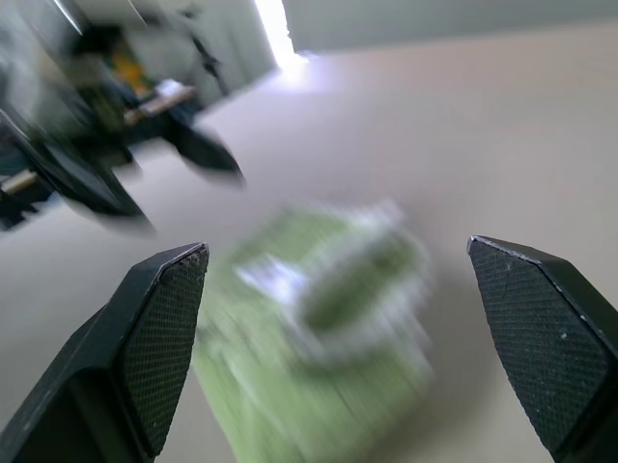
1. Give the 3D distance separating the spot at pixel (123, 415) and the spot at pixel (153, 437).
(a) 9 mm
(b) 20 mm
a
2. What's the z-distance of the spot at pixel (153, 437) from the camera?
(a) 31 mm
(b) 67 mm
b
3. How far away does the spot at pixel (123, 415) sit from the point where this was shot?
(a) 224 mm
(b) 61 mm
(c) 32 mm
(d) 117 mm
b
